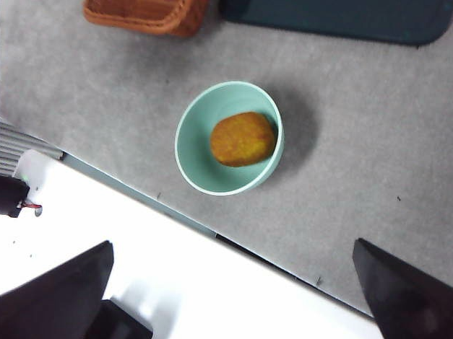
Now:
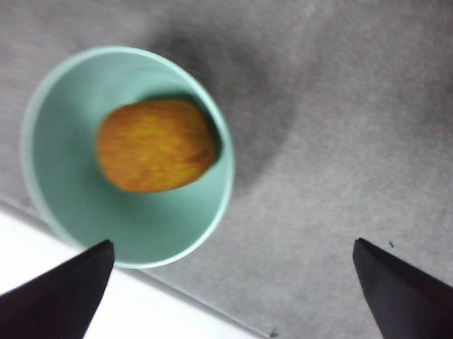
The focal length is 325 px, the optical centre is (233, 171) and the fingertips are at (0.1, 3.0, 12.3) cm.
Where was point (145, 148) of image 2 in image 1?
[236, 130]
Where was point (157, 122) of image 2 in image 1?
[244, 118]
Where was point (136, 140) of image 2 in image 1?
[232, 127]
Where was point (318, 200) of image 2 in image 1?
[343, 172]
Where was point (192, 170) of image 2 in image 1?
[261, 143]
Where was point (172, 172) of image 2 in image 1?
[249, 143]
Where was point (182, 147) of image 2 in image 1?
[256, 129]
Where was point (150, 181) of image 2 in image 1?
[237, 150]
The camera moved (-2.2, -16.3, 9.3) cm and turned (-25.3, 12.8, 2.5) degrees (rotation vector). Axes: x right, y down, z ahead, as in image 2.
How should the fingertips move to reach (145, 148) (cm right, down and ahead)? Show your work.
Match in image 1: (236, 130)
Lens distortion: small
With the camera's turn undone = (236, 130) rotated by (25.3, -12.8, -2.5) degrees = (149, -38)
Shift in y = -38 − 148 = -186 px
Pixels from centre = -38 − 171 = -209 px
Depth = (focal length × move down − pixels from centre × move ahead) ÷ shift = (325 × (-16.3) − (-209) × 9.3) ÷ (-186) = (-5297.5 − (-1943.7)) ÷ (-186) = -3353.8 ÷ (-186) = 18.0 cm
Right of the camera = (x − centre x) × depth ÷ focal length = (145 − 233) × 18.0 ÷ 325 = -4.9 cm
Down from the camera = (y − centre y) × depth ÷ focal length = (148 − 171) × 18.0 ÷ 325 = -1.3 cm
Offset = (right, down, depth) − fingertips = (-4.9, -1.3, 18.0) − (0.1, 3.0, 12.3) = (-5.0, -4.3, 5.7) cm
Between the fingers? no
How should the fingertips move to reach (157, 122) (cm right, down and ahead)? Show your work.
Match in image 1: (244, 118)
Lens distortion: small
With the camera's turn undone = (244, 118) rotated by (25.3, -12.8, -2.5) degrees = (158, -55)
Shift in y = -55 − 122 = -177 px
Pixels from centre = -55 − 171 = -226 px
Depth = (focal length × move down − pixels from centre × move ahead) ÷ shift = (325 × (-16.3) − (-226) × 9.3) ÷ (-177) = (-5297.5 − (-2101.8)) ÷ (-177) = -3195.7 ÷ (-177) = 18.1 cm
Right of the camera = (x − centre x) × depth ÷ focal length = (157 − 233) × 18.1 ÷ 325 = -4.2 cm
Down from the camera = (y − centre y) × depth ÷ focal length = (122 − 171) × 18.1 ÷ 325 = -2.7 cm
Offset = (right, down, depth) − fingertips = (-4.2, -2.7, 18.1) − (0.1, 3.0, 12.3) = (-4.3, -5.7, 5.8) cm
Between the fingers? no
